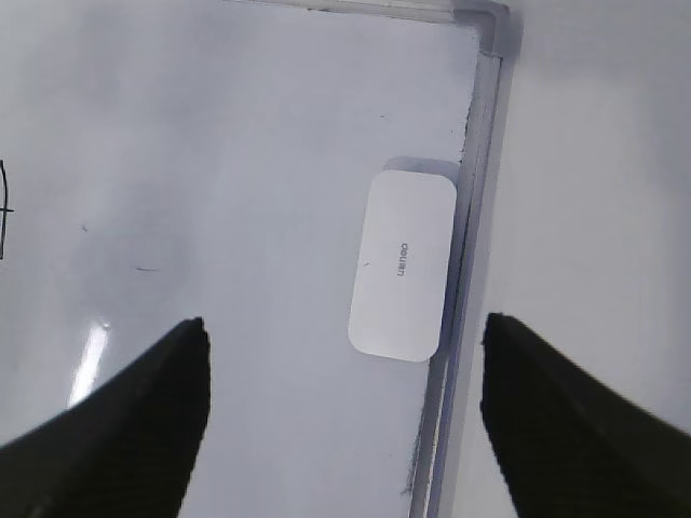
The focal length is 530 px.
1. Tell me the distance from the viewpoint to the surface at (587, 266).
~390 millimeters
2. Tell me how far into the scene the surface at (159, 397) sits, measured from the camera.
~91 millimeters
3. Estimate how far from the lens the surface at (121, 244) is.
~427 millimeters
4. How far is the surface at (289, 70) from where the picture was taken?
~442 millimeters
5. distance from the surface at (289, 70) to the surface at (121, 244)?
~197 millimeters
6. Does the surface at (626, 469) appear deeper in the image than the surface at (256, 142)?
nope
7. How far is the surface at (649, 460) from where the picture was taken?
~68 millimeters
